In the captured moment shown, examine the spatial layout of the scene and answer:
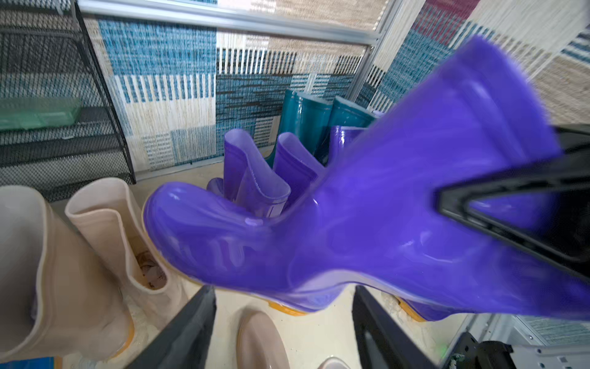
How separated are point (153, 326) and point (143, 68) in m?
0.491

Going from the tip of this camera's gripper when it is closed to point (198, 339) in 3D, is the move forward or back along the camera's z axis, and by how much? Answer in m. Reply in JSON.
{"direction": "back", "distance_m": 0.025}

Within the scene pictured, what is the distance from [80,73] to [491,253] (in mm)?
635

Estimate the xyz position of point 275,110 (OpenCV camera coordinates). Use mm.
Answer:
(-34, -224, 723)

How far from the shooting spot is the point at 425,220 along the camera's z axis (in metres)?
0.131

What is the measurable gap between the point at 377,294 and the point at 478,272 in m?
0.468

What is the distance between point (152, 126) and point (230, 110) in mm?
210

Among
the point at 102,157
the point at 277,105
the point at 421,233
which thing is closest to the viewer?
the point at 421,233

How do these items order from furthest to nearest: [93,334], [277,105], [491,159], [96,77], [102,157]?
[277,105] → [102,157] → [96,77] → [93,334] → [491,159]

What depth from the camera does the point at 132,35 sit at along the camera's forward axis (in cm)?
40.2

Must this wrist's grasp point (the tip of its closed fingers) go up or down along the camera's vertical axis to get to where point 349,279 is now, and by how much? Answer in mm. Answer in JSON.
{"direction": "down", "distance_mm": 21}

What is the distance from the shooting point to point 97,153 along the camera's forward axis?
496 millimetres

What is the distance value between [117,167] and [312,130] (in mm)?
523

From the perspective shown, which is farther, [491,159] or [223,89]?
[223,89]

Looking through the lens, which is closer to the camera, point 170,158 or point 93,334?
point 93,334

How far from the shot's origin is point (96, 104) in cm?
43.8

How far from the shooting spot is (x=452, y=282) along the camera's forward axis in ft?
0.456

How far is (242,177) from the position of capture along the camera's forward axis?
347mm

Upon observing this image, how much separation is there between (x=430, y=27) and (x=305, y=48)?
372 millimetres

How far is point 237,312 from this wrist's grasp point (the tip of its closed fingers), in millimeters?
406

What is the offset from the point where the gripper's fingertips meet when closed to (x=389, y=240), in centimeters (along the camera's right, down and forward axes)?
(7.0, -1.2, 4.5)

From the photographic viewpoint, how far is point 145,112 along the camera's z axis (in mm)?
511

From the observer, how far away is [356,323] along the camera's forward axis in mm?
94

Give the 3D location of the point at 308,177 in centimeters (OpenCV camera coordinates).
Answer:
(4.2, -0.3, 37.1)

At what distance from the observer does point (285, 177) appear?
15.63 inches

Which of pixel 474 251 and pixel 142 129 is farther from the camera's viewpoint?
pixel 142 129

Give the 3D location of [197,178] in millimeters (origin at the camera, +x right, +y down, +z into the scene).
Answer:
(-261, -1, 618)
